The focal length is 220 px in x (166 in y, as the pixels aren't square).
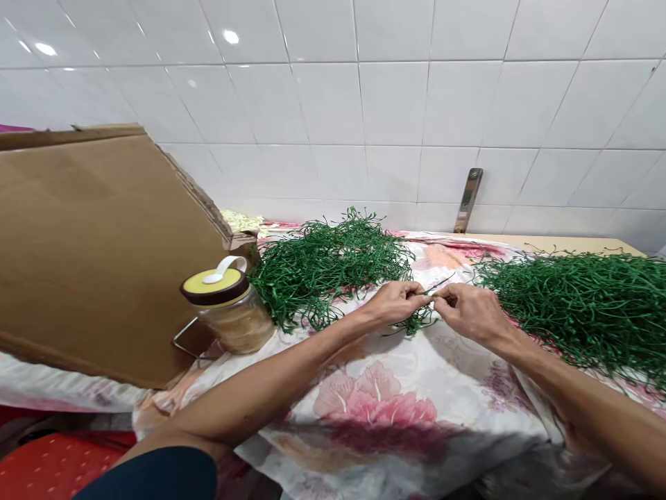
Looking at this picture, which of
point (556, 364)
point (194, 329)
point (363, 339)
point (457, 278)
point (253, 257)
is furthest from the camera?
point (253, 257)

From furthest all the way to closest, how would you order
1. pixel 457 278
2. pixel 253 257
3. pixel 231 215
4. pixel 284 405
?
pixel 231 215, pixel 253 257, pixel 457 278, pixel 284 405

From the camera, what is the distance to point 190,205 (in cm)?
40.5

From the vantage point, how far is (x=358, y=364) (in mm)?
344

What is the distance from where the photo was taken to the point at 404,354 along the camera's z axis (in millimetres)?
338

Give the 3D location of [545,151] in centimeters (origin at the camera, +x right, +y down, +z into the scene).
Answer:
(51.8, -32.5, 43.2)

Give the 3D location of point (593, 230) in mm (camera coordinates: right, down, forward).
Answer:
(812, -85, 508)

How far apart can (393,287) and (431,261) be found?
0.261 metres

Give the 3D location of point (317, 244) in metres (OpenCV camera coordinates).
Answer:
(-0.026, -0.017, 0.533)

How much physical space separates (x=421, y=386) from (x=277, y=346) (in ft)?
0.788

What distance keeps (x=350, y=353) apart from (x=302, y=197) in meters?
0.602

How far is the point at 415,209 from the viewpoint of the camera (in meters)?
0.656

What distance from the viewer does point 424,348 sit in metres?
0.337

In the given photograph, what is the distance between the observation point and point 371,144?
57.0cm

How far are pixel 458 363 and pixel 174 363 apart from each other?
0.411 meters

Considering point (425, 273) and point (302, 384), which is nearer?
point (302, 384)

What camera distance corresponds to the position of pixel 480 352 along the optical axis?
30.4 centimetres

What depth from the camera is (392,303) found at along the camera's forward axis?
11.91 inches

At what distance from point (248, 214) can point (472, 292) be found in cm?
81.9

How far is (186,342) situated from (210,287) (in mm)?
164

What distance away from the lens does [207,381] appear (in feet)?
1.240

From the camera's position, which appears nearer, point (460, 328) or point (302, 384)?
point (460, 328)

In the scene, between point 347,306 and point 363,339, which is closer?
point 363,339
